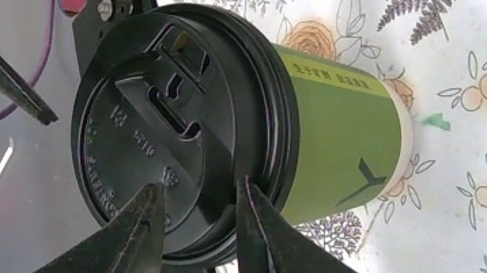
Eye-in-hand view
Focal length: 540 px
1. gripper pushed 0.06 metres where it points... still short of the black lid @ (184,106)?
nope
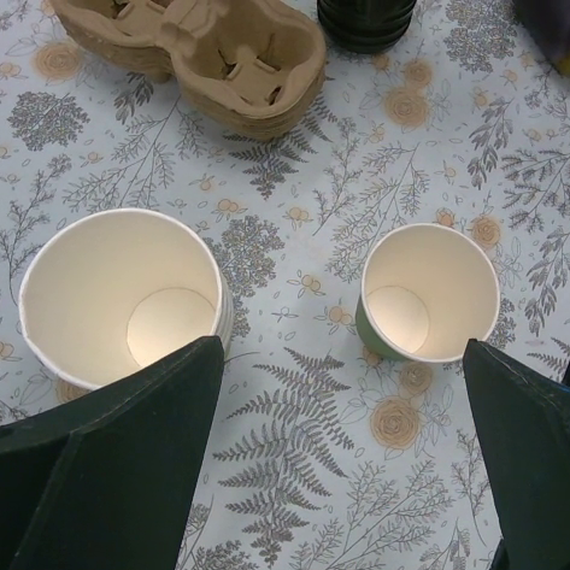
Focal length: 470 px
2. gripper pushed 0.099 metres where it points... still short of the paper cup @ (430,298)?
yep
